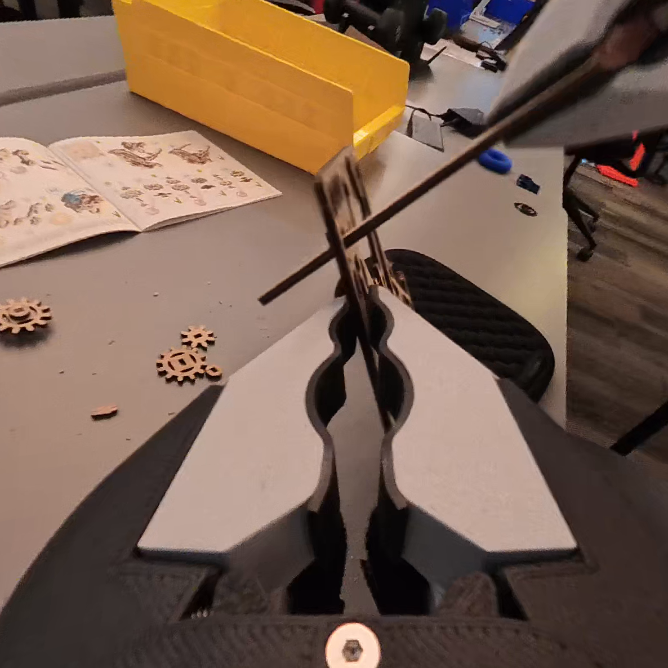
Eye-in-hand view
The spot at pixel <159, 461> is at a depth of 3.2 in.
In this image, the depth of the spot at pixel <647, 57> is roughly 4.2 in.
The actual distance between the spot at pixel <241, 150> and the spot at pixel <455, 150> is close to 17.0 in.
Measured from the camera, the spot at pixel <102, 53> is 24.0 in away.
